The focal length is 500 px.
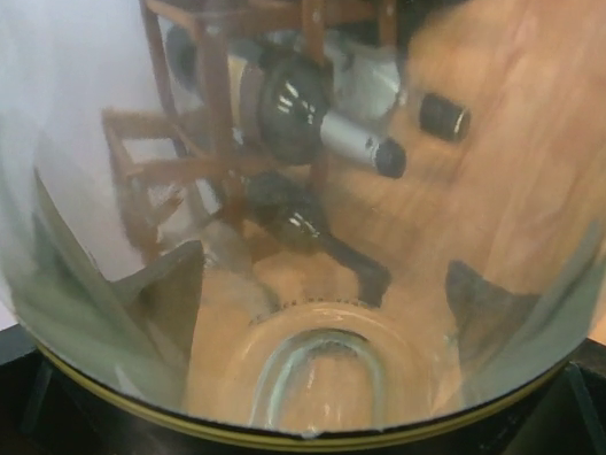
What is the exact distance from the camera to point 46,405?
0.08 m

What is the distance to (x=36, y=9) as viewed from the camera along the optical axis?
22.1 centimetres

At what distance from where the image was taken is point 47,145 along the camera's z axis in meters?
0.22

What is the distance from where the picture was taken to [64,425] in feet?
0.28

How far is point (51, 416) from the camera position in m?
0.08

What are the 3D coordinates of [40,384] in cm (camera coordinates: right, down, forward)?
(-4.2, 2.5, 8.0)

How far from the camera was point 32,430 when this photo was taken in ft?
0.25

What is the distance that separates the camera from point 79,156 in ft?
0.72

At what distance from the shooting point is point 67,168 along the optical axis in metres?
0.22

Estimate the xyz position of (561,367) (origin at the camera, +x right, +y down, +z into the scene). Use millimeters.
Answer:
(43, 23, 82)

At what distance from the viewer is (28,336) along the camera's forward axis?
0.297ft
